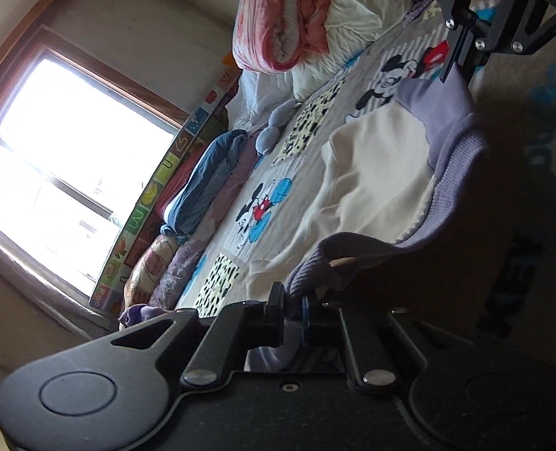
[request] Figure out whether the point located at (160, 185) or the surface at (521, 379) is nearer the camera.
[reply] The surface at (521, 379).
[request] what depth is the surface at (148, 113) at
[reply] 170 cm.
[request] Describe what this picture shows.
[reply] A tilted view from a gripper camera shows a cream and purple cloth on a bed with a cartoon mouse print, with more bedding and a bright window behind it.
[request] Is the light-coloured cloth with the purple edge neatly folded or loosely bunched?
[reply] It is loosely bunched, with part of it lifted up near the gripper.
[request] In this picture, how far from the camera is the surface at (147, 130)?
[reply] 172 cm.
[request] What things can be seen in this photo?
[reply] There are black gripper parts, a cream and purple cloth, a cartoon-print bed cover, folded bedding, a small grey-blue soft toy, a colourful patterned border and a window.
